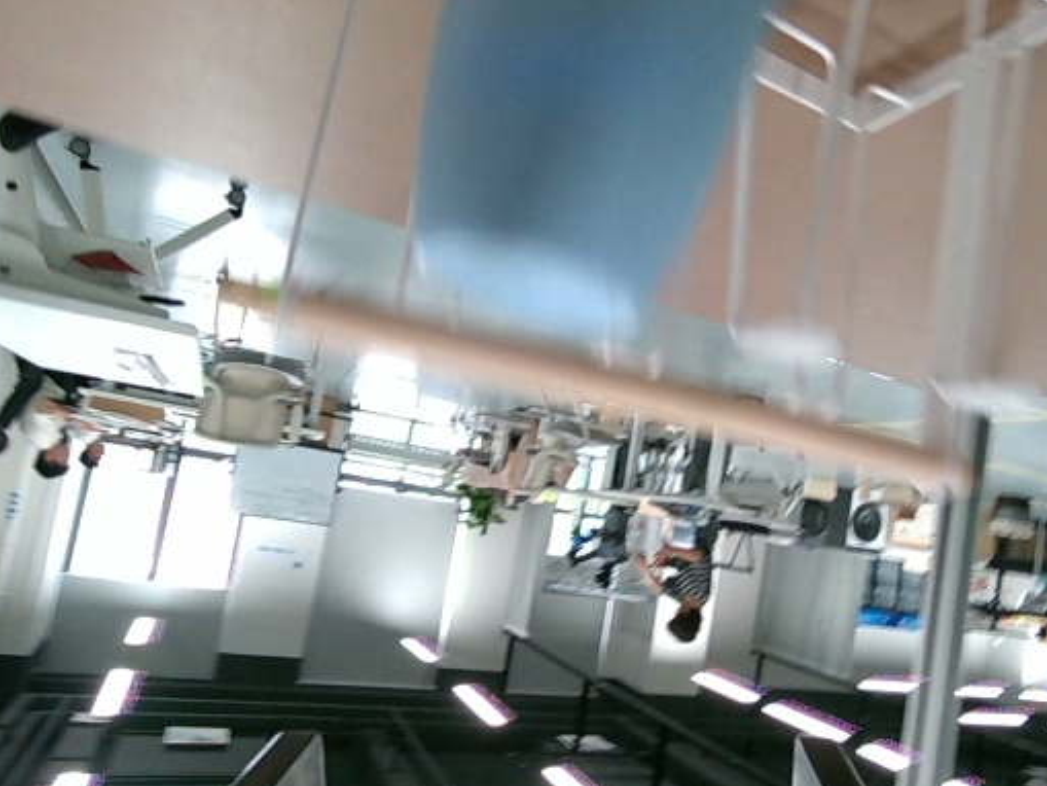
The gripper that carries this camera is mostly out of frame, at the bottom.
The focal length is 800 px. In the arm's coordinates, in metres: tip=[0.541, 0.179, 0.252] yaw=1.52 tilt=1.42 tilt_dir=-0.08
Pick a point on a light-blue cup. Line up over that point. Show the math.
Light-blue cup: pixel (589, 130)
Spot straight below the gripper: above the picture
Offset right in the picture ≈ -0.016 m
Offset up in the picture ≈ -0.006 m
Picture right, in the arm's axes = (cos(yaw), sin(yaw)) = (cos(1.52), sin(1.52)) = (0.051, 0.999)
Picture up, in the arm's axes = (-sin(yaw), cos(yaw)) = (-0.999, 0.051)
Move = offset right × picture right + offset up × picture up = -0.016 × (0.051, 0.999) + (-0.006) × (-0.999, 0.051) = (0.005, -0.016) m
Target = tip + move = (0.541, 0.179) + (0.005, -0.016) = (0.546, 0.163) m
Length of the move = √(0.005² + (-0.016)²) = 0.017 m
Lined up before moving (within 0.02 m)? 0.017 < 0.02, so yes
